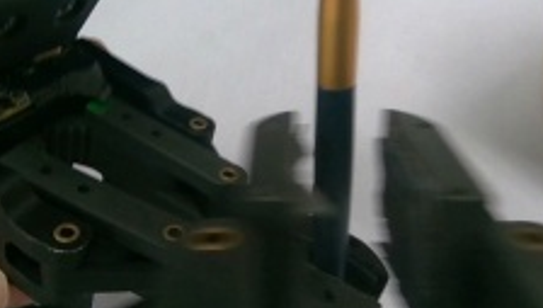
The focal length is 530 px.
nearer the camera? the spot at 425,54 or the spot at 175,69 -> The spot at 425,54
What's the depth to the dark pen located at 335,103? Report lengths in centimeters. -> About 7.9 cm
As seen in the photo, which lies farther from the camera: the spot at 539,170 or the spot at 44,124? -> The spot at 539,170
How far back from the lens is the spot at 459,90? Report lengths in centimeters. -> About 24.7 cm
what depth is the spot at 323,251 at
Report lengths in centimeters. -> About 11.2 cm
